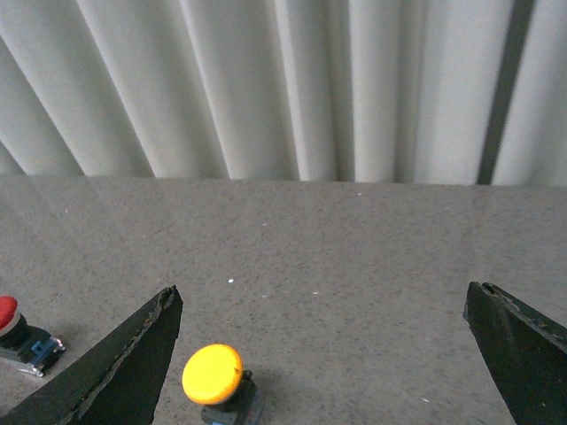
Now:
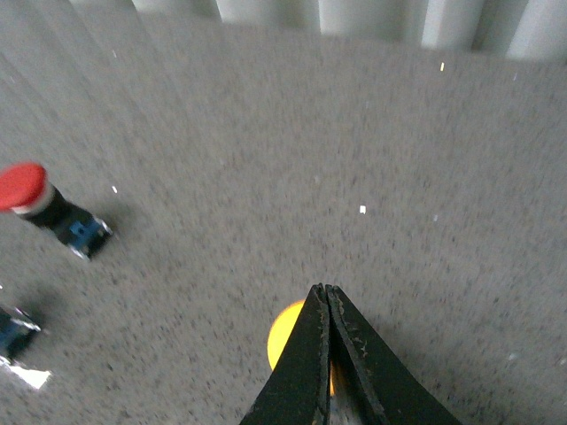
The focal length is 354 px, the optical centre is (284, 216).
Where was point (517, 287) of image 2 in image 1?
[371, 328]
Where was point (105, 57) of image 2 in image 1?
[59, 213]
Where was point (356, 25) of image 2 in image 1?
[254, 172]
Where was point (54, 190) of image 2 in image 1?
[20, 317]
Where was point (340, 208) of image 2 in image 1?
[249, 298]
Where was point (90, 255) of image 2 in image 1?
[44, 371]
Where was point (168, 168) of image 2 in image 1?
[114, 291]
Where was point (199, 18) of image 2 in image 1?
[138, 177]
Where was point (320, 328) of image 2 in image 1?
on the gripper
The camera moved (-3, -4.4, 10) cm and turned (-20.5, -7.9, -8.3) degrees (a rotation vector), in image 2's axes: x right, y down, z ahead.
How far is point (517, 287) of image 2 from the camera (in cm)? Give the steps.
Same point in image 1: (371, 328)
Lens distortion: small
Without the rotation = (371, 328) rotated by (20.5, 7.9, 8.3) degrees = (411, 215)
Parallax in x = 411 - 517 = -106 px
Pixels from centre = 411 - 284 = 127 px
Depth = (focal length * move right - pixels from centre * move ahead) / parallax = (354 * (-3) - 127 * 10) / (-106) = (-1062 - 1270) / (-106) = -2332 / (-106) = 22.0 cm
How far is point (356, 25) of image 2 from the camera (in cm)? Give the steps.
Same point in image 1: (254, 172)
Lens distortion: small
Without the rotation = (254, 172) rotated by (20.5, 7.9, 8.3) degrees = (320, 31)
Parallax in x = 320 - 356 = -36 px
Pixels from centre = 320 - 284 = 36 px
Depth = (focal length * move right - pixels from centre * move ahead) / parallax = (354 * (-3) - 36 * 10) / (-36) = (-1062 - 360) / (-36) = -1422 / (-36) = 39.5 cm
